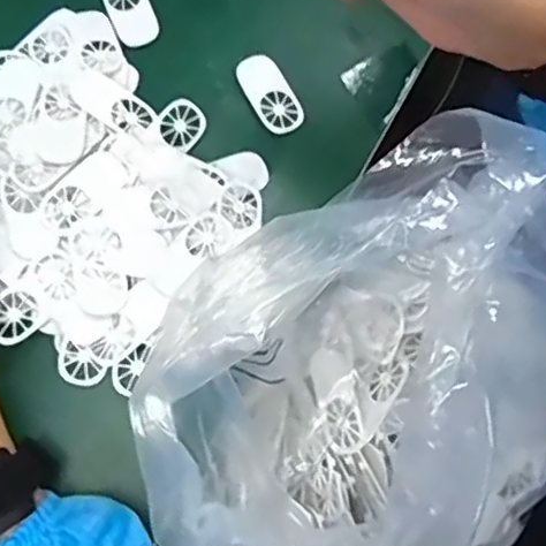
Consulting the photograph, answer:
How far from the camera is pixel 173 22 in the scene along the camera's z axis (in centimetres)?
46.0

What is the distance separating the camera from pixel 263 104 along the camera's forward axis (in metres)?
0.451

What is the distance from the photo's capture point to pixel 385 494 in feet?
1.339

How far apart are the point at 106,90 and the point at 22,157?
0.068m

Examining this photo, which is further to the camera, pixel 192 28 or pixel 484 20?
pixel 192 28

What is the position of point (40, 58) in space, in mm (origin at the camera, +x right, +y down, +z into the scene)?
(-153, -141, 438)

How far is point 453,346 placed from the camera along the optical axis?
41.3cm

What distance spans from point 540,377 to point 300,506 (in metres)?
0.155

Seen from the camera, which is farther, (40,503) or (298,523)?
(298,523)

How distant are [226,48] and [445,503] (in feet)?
1.033

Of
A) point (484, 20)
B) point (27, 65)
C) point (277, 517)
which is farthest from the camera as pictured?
point (27, 65)

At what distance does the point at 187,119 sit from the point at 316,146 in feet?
0.283

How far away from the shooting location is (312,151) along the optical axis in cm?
45.1

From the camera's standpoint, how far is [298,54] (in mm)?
471

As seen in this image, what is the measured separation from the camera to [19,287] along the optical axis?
0.392 m

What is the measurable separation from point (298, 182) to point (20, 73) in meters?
0.195

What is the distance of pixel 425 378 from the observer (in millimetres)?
416

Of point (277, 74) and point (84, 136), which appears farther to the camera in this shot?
point (277, 74)

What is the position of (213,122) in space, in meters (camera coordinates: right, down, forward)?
(-0.039, -0.098, 0.444)

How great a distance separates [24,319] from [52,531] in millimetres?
117

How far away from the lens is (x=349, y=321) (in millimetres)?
415

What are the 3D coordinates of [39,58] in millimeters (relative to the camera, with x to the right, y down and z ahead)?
(-153, -141, 438)

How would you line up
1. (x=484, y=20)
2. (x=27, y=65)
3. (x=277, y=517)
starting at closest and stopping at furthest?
(x=484, y=20) < (x=277, y=517) < (x=27, y=65)
